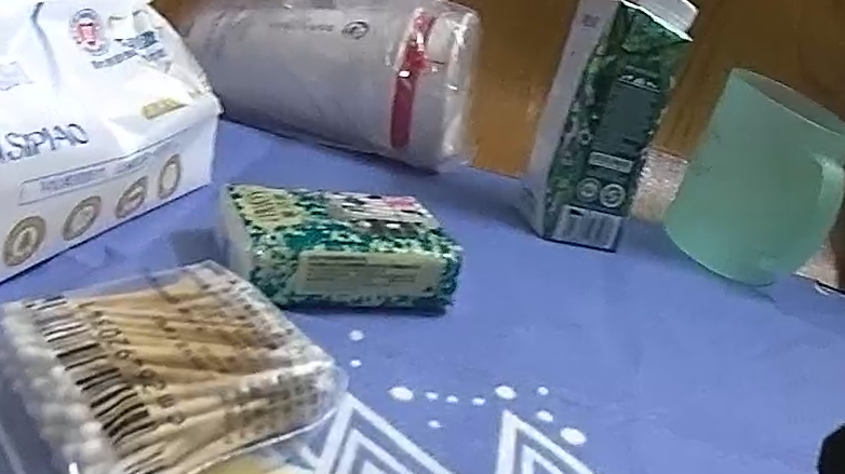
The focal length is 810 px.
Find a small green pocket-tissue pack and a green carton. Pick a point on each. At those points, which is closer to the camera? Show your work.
Small green pocket-tissue pack: at (340, 246), depth ≈ 24.2 cm
Green carton: at (605, 117), depth ≈ 35.3 cm
Compare the depths: 24.2 < 35.3
Answer: small green pocket-tissue pack
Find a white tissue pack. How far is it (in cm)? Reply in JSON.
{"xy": [0, 144], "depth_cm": 18.0}
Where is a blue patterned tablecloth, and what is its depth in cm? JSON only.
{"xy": [562, 370], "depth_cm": 26.3}
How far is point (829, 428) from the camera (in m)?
0.285
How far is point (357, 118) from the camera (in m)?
0.381
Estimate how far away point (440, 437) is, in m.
0.214
